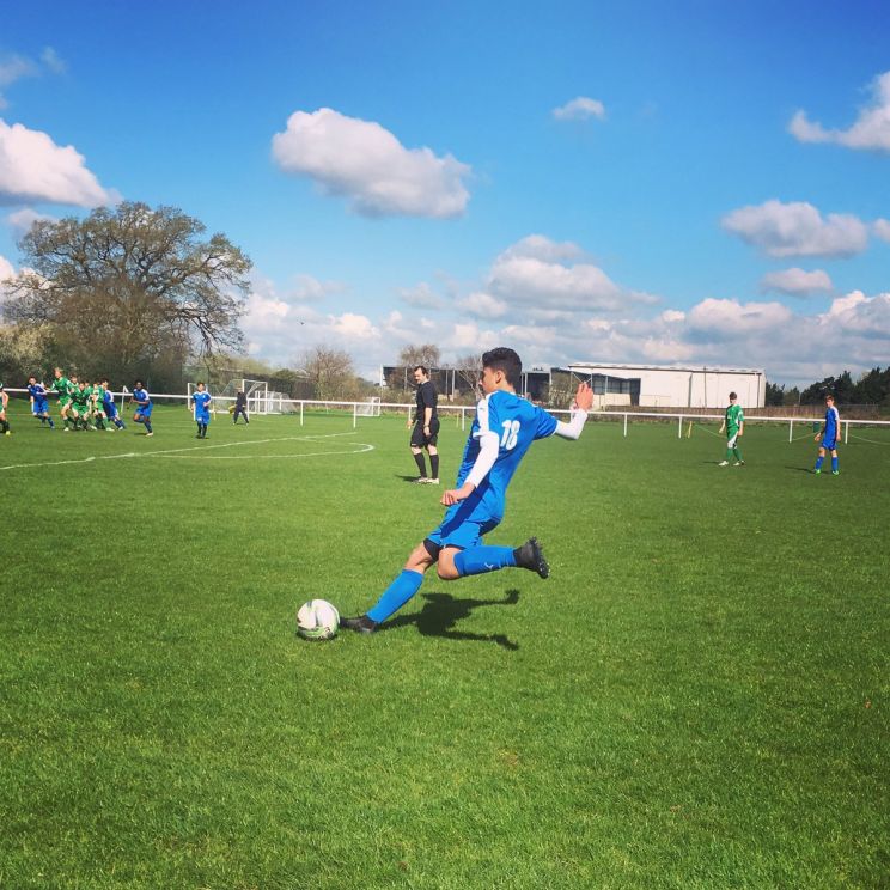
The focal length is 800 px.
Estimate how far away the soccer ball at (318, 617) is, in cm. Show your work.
Edge pixels: (296, 619), (340, 619)
Actual size ≈ 29.8 cm
Size in pixels = 340 - 296 = 44 px
Distance from the camera = focal length * actual size / size in pixels = 800 * 29.8 / 44 = 541.8 cm
